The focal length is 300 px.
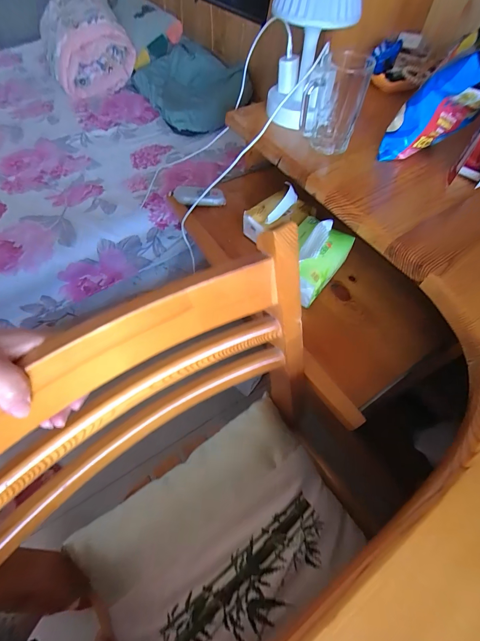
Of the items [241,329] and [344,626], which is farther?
[241,329]

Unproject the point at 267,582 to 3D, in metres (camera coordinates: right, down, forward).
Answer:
(0.036, 0.337, 0.390)

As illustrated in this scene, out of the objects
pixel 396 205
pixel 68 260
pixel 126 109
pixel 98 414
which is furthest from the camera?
pixel 126 109

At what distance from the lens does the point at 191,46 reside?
114.2cm

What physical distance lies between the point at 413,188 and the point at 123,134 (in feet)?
3.189

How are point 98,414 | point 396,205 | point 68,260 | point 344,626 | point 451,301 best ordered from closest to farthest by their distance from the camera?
point 344,626
point 98,414
point 451,301
point 396,205
point 68,260

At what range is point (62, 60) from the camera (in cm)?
105.8

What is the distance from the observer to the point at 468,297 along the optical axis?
0.371m

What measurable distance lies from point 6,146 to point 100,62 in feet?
1.455

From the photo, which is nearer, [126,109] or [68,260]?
[68,260]

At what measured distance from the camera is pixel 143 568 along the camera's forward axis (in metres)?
0.404

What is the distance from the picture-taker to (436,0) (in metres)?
0.700

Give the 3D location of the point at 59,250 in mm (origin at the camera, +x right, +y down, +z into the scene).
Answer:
(-457, -177, 771)

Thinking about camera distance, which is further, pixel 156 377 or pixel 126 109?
pixel 126 109

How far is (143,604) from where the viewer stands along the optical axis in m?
0.388

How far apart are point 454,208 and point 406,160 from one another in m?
0.126

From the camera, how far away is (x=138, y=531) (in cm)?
42.6

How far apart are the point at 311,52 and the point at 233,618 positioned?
84.7cm

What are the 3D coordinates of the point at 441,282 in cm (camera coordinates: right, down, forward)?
(25.8, -4.8, 38.3)

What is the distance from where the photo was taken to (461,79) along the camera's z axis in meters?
0.407

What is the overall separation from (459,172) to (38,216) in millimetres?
941

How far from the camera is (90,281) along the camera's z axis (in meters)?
0.813

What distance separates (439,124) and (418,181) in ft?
0.277
